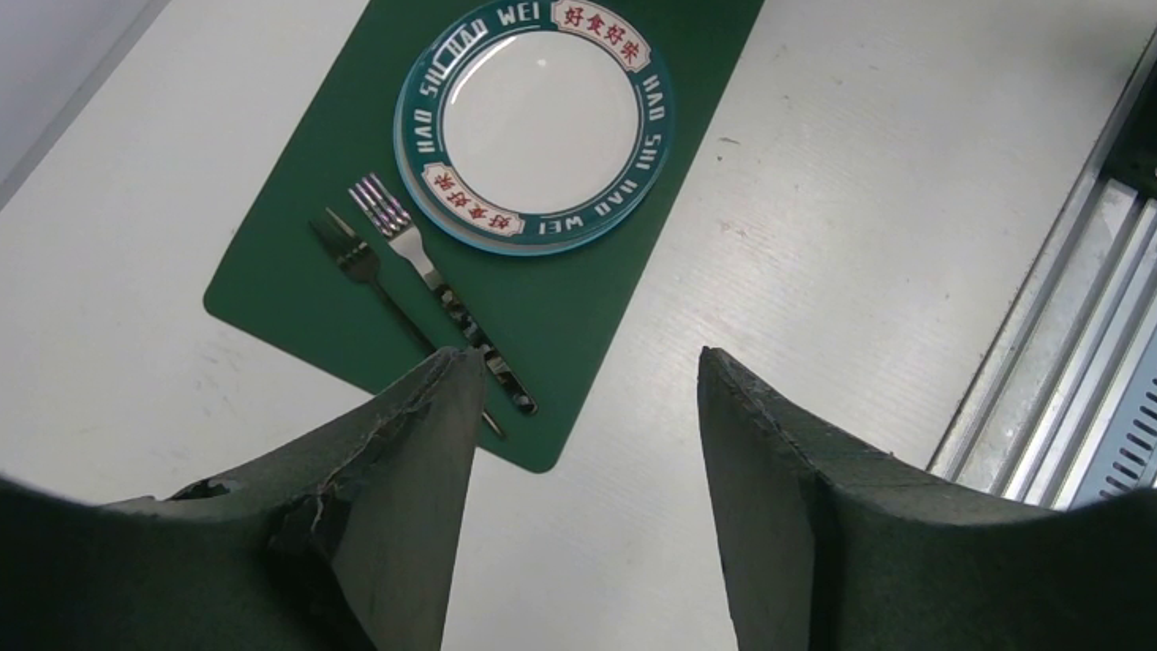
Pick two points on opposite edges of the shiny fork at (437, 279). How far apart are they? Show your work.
Real size: about 22.3 cm
Edge pixels: (361, 181), (536, 405)
Apparent size = sqrt((536 - 361)^2 + (405 - 181)^2) = 284 px
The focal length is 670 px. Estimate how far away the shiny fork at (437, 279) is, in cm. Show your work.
Distance = focal length * real size / apparent size = 670 * 22.3 / 284 = 52.6 cm
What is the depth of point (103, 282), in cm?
52.6
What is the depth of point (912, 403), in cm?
47.0
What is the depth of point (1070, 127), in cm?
49.5
